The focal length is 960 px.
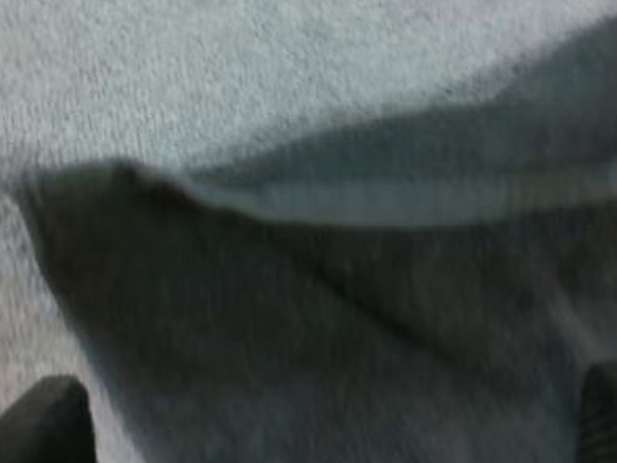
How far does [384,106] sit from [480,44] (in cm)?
4.6

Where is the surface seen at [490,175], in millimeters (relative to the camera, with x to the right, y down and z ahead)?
(63, -19, 334)

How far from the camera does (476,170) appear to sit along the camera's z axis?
13.10 inches

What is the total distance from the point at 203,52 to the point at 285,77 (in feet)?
0.09

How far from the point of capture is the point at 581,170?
1.131ft

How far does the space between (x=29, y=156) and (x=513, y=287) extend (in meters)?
0.17

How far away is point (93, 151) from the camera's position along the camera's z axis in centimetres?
28.8

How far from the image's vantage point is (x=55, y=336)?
279 millimetres

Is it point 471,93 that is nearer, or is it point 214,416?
point 214,416

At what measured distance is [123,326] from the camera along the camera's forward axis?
28.6 cm

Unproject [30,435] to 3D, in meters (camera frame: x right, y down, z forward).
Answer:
(-0.025, 0.018, 0.087)

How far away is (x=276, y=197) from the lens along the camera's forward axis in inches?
12.11

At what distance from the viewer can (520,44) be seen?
34.7 centimetres

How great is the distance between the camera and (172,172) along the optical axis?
0.973ft

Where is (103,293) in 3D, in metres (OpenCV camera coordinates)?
(-0.061, 0.018, 0.285)

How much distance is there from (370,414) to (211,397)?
0.173 ft

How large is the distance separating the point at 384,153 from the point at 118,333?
4.18 inches

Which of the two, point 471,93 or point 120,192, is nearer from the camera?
point 120,192

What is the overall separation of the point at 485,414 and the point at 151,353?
11.4 cm

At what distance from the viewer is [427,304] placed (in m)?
0.32

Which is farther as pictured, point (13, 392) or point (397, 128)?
point (397, 128)
